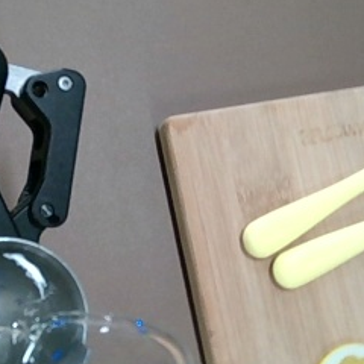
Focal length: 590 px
How far off is pixel [245, 159] from whoever took this picture?
358 millimetres.
Which is nearer in depth, pixel [61, 26] or pixel [28, 102]?
Pixel [28, 102].
If you stretched a string from pixel [28, 102] straight to pixel [245, 159], how long would it be?
186 millimetres.
Find the distance between pixel [58, 57] and the camera.
353 millimetres.
What distance is pixel [30, 283] from the camera at?
196 millimetres.
How far from the camera would you say pixel [30, 0] is?
353 millimetres.
Less than 300 millimetres from the camera: is that where pixel [102, 11] is? Return a boolean.
False
